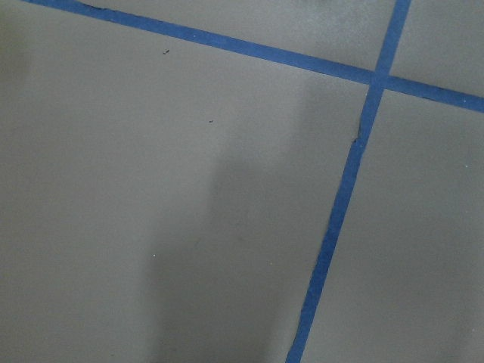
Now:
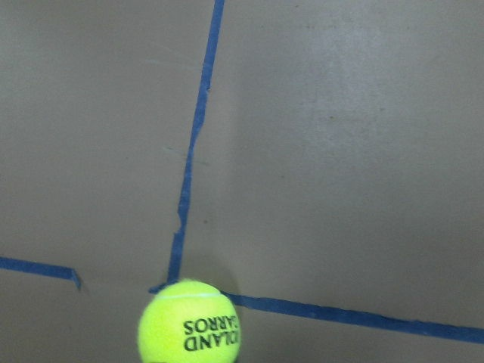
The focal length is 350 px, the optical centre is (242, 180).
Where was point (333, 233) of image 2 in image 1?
out of view
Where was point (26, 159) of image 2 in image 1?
out of view
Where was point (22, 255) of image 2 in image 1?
out of view
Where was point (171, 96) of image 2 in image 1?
out of view
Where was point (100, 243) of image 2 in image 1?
out of view
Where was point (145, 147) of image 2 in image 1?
out of view
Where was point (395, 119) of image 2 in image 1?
out of view
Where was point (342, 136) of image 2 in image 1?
out of view
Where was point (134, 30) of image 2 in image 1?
out of view
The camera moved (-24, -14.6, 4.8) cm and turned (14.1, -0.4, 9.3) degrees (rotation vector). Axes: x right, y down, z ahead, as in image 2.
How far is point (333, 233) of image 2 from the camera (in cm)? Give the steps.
In image 1: out of view, so can't triangulate
Estimated depth: about 27.8 cm
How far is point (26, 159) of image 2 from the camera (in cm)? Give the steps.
In image 1: out of view, so can't triangulate
Estimated depth: about 33.9 cm
